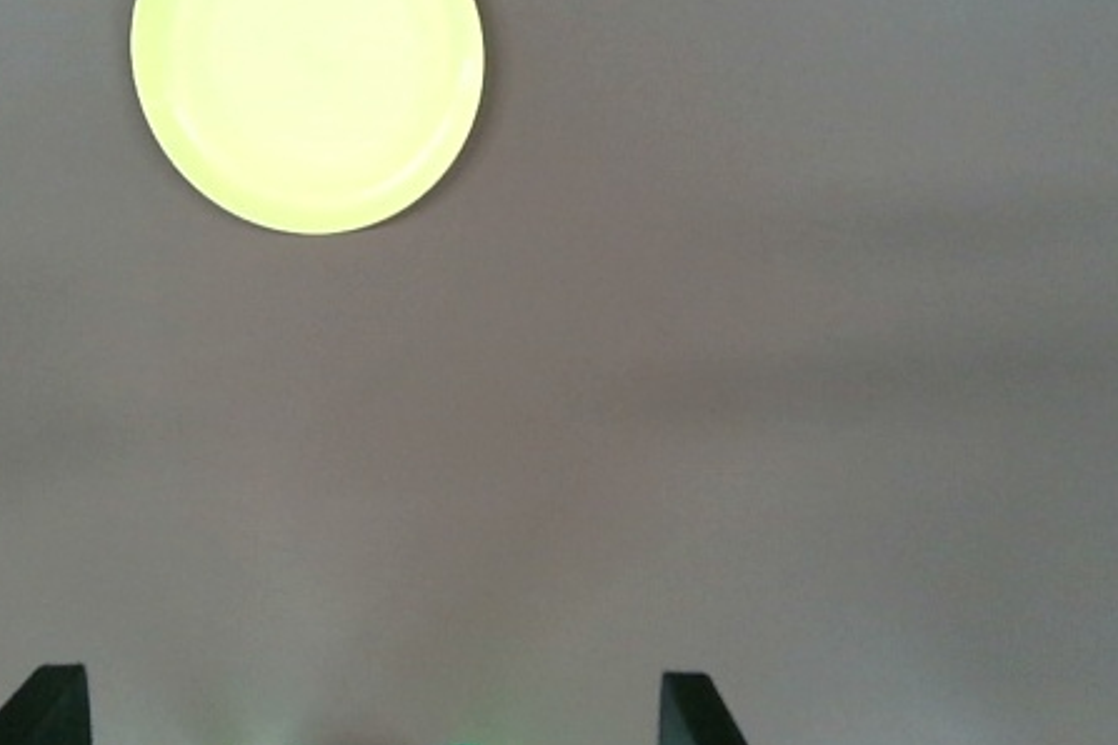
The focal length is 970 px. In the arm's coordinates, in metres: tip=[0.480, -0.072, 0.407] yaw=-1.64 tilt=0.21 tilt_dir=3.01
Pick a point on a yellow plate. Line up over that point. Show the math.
Yellow plate: pixel (306, 26)
Spot straight below the gripper: (430, 217)
Offset right in the image ≈ -0.064 m
Offset up in the image ≈ 0.106 m
Image right, in the arm's axes = (cos(yaw), sin(yaw)) = (cos(-1.64), sin(-1.64)) = (-0.069, -0.998)
Image up, in the arm's axes = (-sin(yaw), cos(yaw)) = (0.998, -0.069)
Move = offset right * image right + offset up * image up = -0.064 * (-0.069, -0.998) + 0.106 * (0.998, -0.069) = (0.110, 0.057) m
New position = tip + move = (0.480, -0.072) + (0.110, 0.057) = (0.590, -0.015) m
Distance to move = sqrt(0.110^2 + 0.057^2) = 0.124 m
Lined up already (within 0.02 m)? 0.124 >= 0.02, so no
